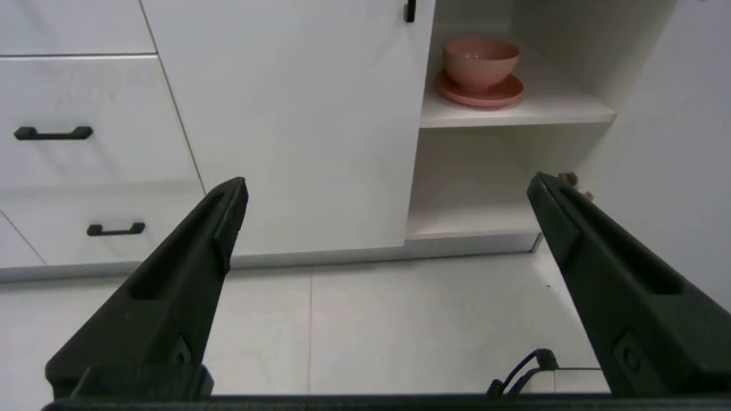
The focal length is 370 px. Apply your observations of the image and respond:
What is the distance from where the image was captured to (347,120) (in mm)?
620

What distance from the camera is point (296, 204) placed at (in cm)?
72.5

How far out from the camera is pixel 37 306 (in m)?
0.821

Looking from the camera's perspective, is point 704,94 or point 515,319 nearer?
point 704,94

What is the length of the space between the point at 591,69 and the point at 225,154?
715 mm

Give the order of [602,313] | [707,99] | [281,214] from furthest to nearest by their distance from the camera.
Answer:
[281,214] > [707,99] > [602,313]

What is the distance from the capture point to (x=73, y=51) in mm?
519

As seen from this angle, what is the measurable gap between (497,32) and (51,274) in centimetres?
127.1

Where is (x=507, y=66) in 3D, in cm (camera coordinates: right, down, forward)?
(25.7, -26.8, 68.3)

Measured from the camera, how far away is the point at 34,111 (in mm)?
565

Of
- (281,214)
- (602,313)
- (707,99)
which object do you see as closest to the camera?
(602,313)

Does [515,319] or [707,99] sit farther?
[515,319]

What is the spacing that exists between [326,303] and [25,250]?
0.616 m

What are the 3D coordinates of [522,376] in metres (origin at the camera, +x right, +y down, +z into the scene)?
(0.304, 0.317, 0.736)

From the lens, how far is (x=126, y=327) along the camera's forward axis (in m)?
0.073

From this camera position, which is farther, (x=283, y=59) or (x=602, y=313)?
(x=283, y=59)

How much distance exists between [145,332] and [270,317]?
782 millimetres

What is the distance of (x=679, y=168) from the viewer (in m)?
0.592

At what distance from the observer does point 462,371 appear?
0.742 m

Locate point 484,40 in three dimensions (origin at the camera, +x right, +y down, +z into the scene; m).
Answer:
(0.240, -0.353, 0.763)

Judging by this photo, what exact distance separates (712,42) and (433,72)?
0.438 metres

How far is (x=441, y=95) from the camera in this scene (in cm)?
72.0

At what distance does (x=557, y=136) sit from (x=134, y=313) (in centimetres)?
93.0
